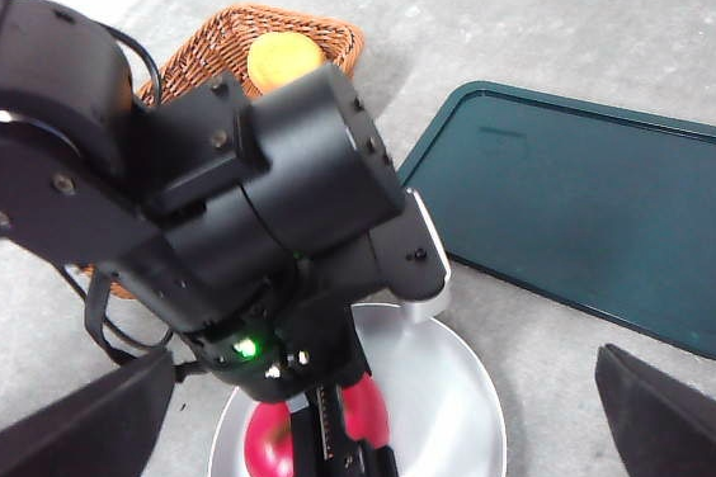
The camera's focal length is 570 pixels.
The side-to-side move that centers the gripper on the tomato located at (273, 449) is 0.059 m to the left.
In its own frame, the gripper should go toward the plate located at (458, 420) by 0.043 m to the right and 0.157 m down.
With respect to the gripper tips, the lateral displacement of the dark green tray located at (602, 211) is 0.147 m to the right.
Projected onto the approach axis, the distance from the fingertips to the dark green tray located at (602, 211) comes to 0.261 m.
The scene depth at the tomato located at (273, 449) is 0.303 m.
